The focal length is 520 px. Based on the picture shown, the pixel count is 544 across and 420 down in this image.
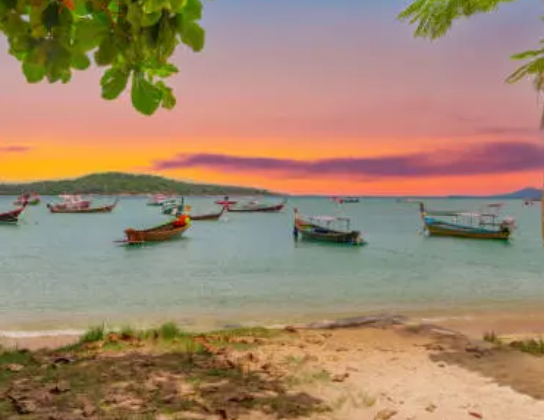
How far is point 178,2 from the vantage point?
1.37 m

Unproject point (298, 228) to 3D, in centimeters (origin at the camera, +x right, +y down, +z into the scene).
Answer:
(246, 164, 4741)

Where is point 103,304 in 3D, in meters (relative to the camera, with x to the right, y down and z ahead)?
(-6.52, 3.66, 20.88)

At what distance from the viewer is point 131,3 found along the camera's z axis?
1.87 m

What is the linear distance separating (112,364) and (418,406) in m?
3.22

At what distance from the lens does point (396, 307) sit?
19.6 metres

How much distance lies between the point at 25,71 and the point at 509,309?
18.5 meters

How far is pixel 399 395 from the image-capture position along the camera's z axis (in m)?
4.81

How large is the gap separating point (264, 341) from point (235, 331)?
2.03 meters

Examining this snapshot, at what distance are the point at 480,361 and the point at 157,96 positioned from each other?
5419mm

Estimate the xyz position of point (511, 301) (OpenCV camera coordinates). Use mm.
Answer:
(9322, 3564, 19940)

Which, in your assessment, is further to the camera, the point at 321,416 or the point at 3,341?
the point at 3,341

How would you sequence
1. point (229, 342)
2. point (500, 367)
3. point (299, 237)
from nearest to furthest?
point (500, 367)
point (229, 342)
point (299, 237)

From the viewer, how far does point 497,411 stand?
14.2ft

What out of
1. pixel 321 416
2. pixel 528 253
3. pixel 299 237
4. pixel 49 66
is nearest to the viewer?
pixel 49 66

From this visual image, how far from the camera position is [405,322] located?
917 cm

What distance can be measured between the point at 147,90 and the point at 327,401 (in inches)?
137

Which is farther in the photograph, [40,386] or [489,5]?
[489,5]

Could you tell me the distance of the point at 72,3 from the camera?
207 centimetres

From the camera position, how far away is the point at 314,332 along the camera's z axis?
8510 millimetres

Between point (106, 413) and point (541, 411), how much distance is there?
11.6ft

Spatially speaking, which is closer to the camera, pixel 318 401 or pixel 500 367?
pixel 318 401

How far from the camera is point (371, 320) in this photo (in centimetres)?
938
